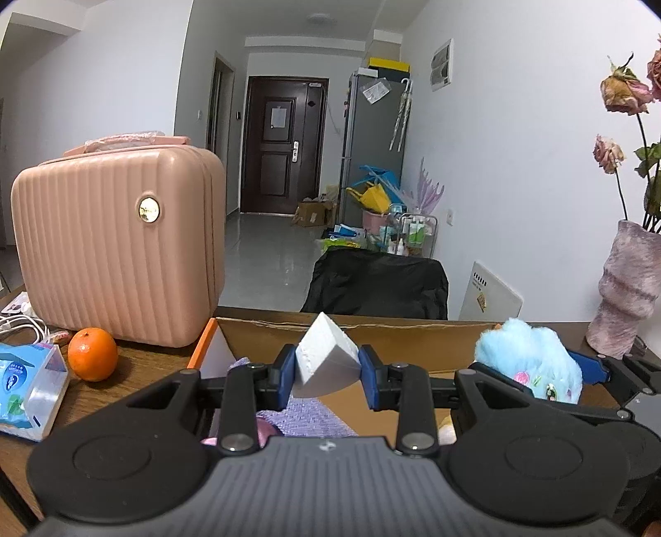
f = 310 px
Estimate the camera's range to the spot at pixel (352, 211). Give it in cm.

284.3 cm

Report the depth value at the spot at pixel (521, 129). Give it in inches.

37.3 in

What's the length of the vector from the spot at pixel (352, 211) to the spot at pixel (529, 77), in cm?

210.4 cm

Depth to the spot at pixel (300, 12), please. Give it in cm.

252.4 cm

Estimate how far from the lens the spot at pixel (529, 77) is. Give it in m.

0.824 m

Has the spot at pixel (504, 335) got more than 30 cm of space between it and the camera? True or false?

false

